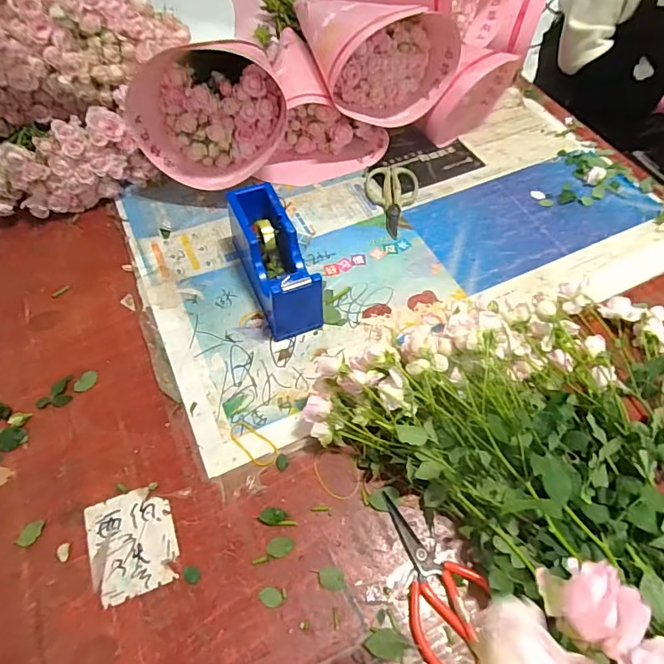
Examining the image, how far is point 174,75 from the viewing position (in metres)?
0.699

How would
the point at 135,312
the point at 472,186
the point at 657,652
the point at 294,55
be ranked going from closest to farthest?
the point at 657,652
the point at 135,312
the point at 472,186
the point at 294,55

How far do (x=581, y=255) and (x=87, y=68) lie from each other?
0.834m

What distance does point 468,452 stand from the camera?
19.61 inches

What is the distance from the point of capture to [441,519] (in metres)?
0.524

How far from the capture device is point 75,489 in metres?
0.535

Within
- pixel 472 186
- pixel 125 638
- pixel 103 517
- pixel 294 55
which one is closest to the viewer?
pixel 125 638

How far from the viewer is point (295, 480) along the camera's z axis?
0.543 metres

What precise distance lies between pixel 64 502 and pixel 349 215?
583mm

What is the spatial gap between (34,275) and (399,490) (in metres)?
0.629

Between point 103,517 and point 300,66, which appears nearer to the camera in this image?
point 103,517

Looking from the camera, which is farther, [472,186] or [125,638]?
[472,186]

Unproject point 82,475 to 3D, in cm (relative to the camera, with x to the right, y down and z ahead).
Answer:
(-29.5, 17.0, 54.3)

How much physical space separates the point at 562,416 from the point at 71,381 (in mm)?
616

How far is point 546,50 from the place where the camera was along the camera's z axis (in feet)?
3.925

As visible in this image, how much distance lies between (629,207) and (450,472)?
2.101 ft

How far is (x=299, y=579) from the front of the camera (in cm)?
48.7

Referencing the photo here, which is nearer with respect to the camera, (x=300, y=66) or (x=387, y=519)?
(x=387, y=519)

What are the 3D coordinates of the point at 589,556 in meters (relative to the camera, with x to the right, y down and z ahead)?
(0.254, 0.221, 0.452)

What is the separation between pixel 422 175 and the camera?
2.758ft

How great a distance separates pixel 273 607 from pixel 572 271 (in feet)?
2.078

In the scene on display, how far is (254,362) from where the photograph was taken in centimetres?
62.8

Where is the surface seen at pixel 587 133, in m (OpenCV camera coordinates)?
(0.519, -0.404, 0.933)
